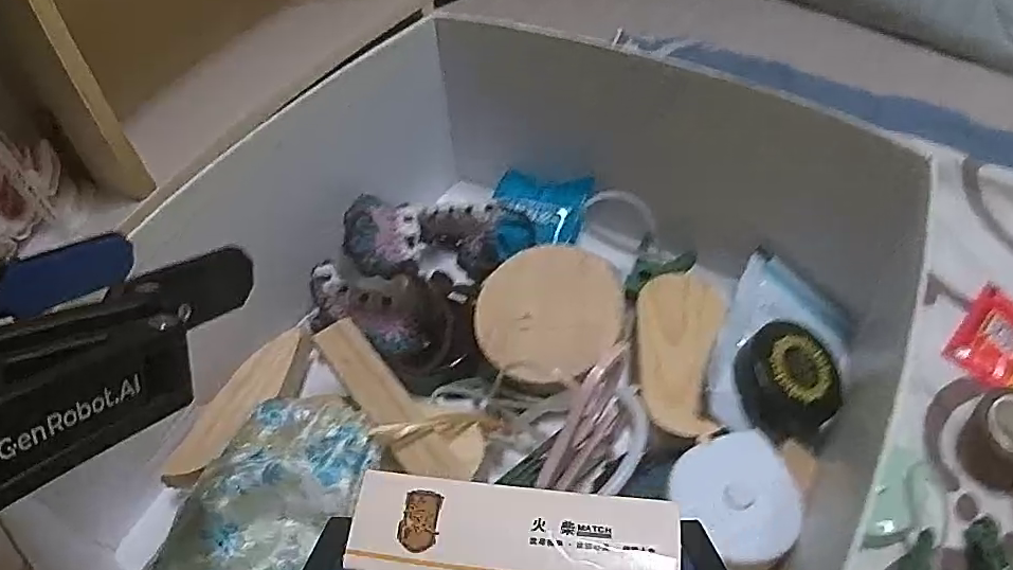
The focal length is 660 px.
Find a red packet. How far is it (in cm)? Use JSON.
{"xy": [1001, 343], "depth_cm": 27.2}
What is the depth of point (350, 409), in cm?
22.8
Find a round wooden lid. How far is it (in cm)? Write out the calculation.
Position in the image: (549, 310)
Opposite edges: (475, 315), (622, 315)
Apparent size = 622 - 475 = 147 px
Real size: about 6.4 cm
Depth = focal length * real size / apparent size = 660 * 6.4 / 147 = 28.7 cm
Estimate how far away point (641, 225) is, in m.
0.333
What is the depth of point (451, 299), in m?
0.294
